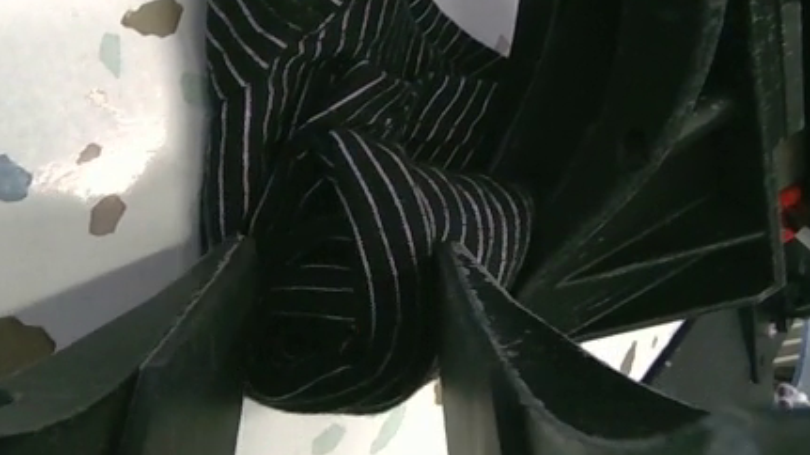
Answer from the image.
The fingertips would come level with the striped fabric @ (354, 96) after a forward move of 3.4 cm.
